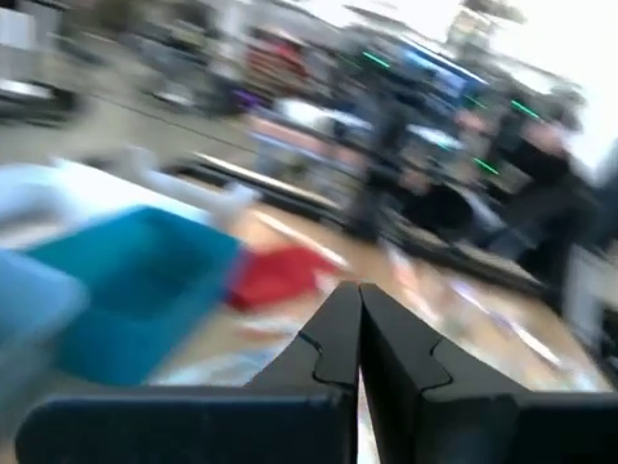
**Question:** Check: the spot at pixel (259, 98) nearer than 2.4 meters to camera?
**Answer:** No

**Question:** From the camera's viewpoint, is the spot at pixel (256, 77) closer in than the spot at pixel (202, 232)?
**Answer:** No

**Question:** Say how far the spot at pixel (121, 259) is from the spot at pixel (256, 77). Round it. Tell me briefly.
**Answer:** roughly 4.5 meters

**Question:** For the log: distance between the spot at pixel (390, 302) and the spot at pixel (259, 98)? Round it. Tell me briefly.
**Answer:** Straight line: 4.8 meters.

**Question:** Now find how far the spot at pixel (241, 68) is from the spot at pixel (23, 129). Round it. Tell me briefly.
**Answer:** Best guess: 2.2 meters.

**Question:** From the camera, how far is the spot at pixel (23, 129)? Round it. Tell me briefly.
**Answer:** Maybe 3.3 meters.

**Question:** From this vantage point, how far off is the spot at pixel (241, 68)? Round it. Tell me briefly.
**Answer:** Approximately 4.6 meters.

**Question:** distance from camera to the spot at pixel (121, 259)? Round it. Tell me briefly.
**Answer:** That's 0.4 meters.

